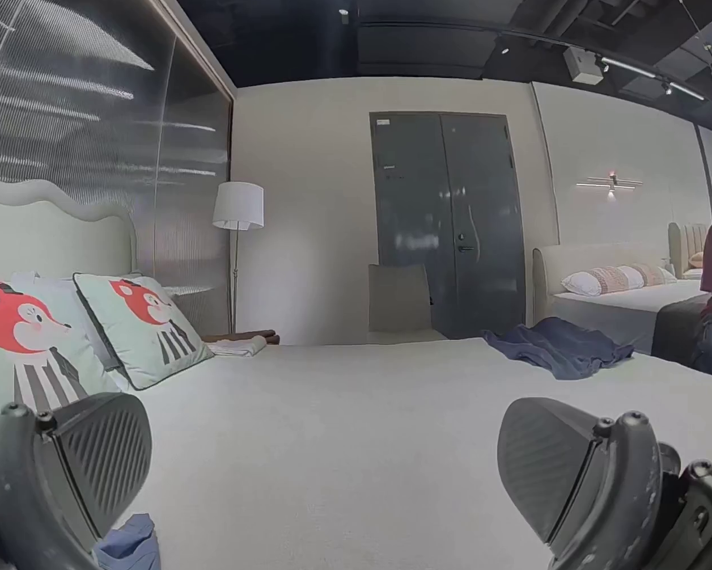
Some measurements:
Is the surface at (529,304) in front of the surface at (439,439), as seen from the camera? Format: JSON
Answer: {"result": false}
Along the viewing direction, how far away is the surface at (174,197), in metres? Format: JSON
Answer: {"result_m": 1.84}
What distance is the surface at (157,439) from the camera at, in metres? Format: JSON
Answer: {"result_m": 0.48}
Camera-to-surface at (546,14) range, in metres? Format: JSON
Answer: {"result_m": 2.27}
Is it more than 0.25m from the camera to the surface at (113,485)? Format: JSON
Answer: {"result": false}
Depth to the surface at (441,203), please. Give it in metres. Format: JSON
Answer: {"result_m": 2.86}
